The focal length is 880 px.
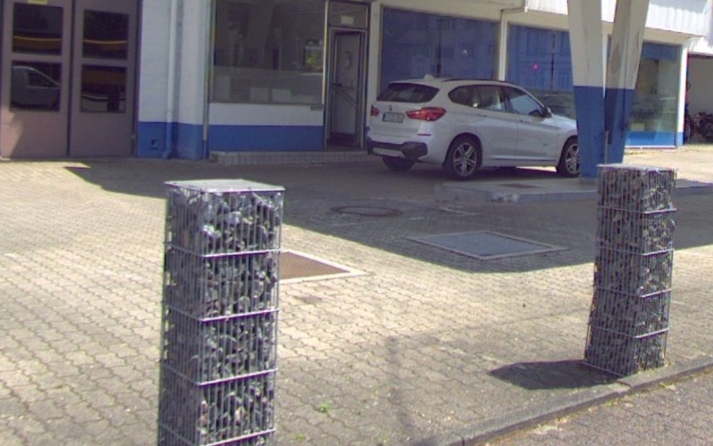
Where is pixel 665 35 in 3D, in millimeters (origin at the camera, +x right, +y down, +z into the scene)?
(8344, -4848, 23102)

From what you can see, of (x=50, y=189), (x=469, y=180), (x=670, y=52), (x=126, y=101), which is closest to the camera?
(x=50, y=189)

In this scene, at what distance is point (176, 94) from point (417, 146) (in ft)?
15.7

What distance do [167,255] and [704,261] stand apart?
435 centimetres

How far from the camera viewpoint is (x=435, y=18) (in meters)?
18.3

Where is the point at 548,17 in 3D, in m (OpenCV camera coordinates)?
(4.50, -4.63, 20.21)

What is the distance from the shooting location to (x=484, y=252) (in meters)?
7.37

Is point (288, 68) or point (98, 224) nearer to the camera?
point (98, 224)

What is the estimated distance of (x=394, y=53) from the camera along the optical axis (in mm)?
17700

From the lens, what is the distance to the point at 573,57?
12.4 metres

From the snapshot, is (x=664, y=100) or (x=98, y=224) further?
(x=664, y=100)

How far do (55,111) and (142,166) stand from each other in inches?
68.5

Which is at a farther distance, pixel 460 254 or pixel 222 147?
pixel 222 147

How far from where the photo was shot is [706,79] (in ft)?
96.6

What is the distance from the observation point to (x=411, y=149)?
13775 mm

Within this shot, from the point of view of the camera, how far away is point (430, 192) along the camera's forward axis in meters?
11.9

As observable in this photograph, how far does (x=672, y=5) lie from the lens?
72.1ft

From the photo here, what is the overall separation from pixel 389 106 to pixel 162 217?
5922mm

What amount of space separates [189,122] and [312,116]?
239 centimetres

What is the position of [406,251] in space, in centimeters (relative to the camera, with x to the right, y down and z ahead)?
(43, 22, 748)

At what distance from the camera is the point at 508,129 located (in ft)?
47.1

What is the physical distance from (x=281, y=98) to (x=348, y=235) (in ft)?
28.4

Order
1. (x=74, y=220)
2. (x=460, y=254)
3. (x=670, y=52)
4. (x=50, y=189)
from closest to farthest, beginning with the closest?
(x=460, y=254)
(x=74, y=220)
(x=50, y=189)
(x=670, y=52)
